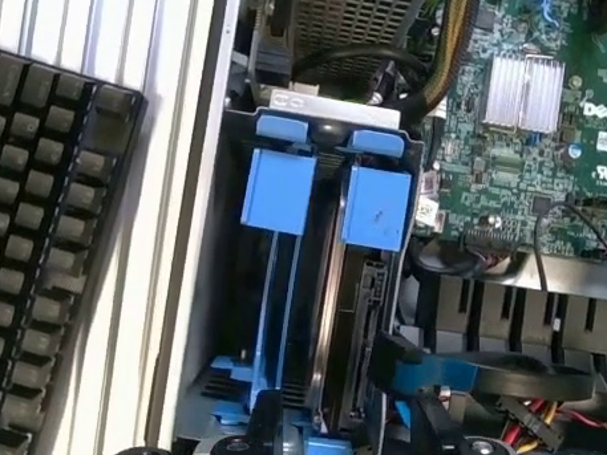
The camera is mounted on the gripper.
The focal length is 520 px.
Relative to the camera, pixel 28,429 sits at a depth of 30.4 cm.
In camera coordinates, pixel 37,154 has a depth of 29.8 cm.
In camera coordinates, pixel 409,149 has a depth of 18.1 cm.
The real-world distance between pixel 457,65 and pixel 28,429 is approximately 31.0 cm.
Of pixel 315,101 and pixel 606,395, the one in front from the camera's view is pixel 315,101.
